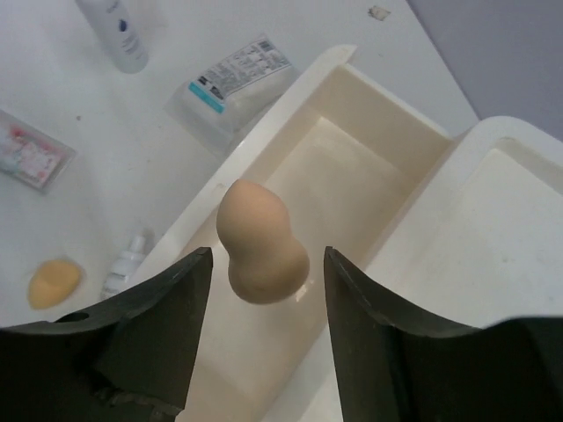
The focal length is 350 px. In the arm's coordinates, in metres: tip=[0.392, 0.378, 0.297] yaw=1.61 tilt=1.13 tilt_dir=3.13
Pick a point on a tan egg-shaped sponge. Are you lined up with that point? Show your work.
Tan egg-shaped sponge: at (261, 242)
Spot straight below the gripper: (266, 257)
Error right in the picture ≈ -0.002 m
Error up in the picture ≈ 0.006 m
Picture right, in the arm's axes = (cos(yaw), sin(yaw)) = (cos(1.61), sin(1.61)) = (-0.039, 0.999)
Picture up, in the arm's axes = (-sin(yaw), cos(yaw)) = (-0.999, -0.039)
Move = error right × picture right + error up × picture up = -0.002 × (-0.039, 0.999) + 0.006 × (-0.999, -0.039) = (-0.006, -0.002) m
Goal = tip + move = (0.392, 0.378) + (-0.006, -0.002) = (0.386, 0.376) m
Distance to move = √((-0.006)² + (-0.002)²) = 0.006 m
Lined up (within 0.02 m)? 0.006 < 0.02, so yes
